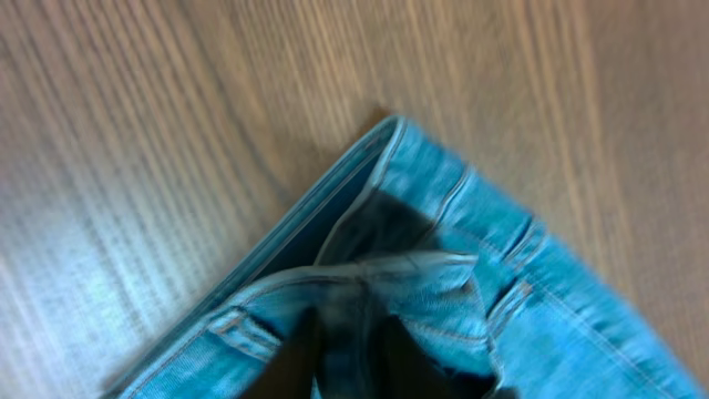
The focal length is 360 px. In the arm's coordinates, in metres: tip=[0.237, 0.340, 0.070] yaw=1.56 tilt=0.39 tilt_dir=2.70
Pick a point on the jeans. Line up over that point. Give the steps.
Jeans: at (404, 242)
Going straight down, the gripper lands at: (328, 258)
Gap right in the image ≈ 0.037 m
Gap up in the image ≈ 0.005 m
Image right, in the arm's axes = (cos(yaw), sin(yaw)) = (cos(1.56), sin(1.56)) = (0.011, 1.000)
Image up, in the arm's axes = (-sin(yaw), cos(yaw)) = (-1.000, 0.011)
Move = gap right · image right + gap up · image up = 0.037 · (0.011, 1.000) + 0.005 · (-1.000, 0.011) = (-0.005, 0.037) m
Goal = tip + move = (0.237, 0.340) + (-0.005, 0.037) = (0.232, 0.377) m
Distance to move = √((-0.005)² + 0.037²) = 0.037 m
Lined up before the move (within 0.02 m)? 0.037 ≥ 0.02, so no
